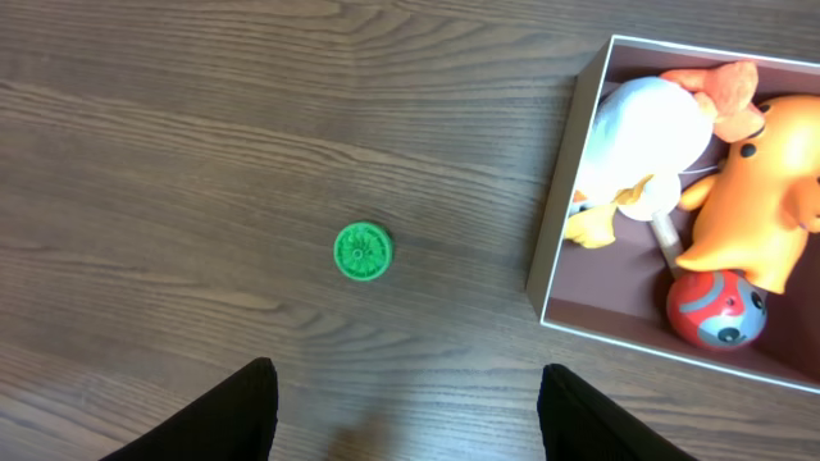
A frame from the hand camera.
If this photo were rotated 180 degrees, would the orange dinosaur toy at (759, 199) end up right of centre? no
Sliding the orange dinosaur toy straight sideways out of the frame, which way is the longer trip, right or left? left
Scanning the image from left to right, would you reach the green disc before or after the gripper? before
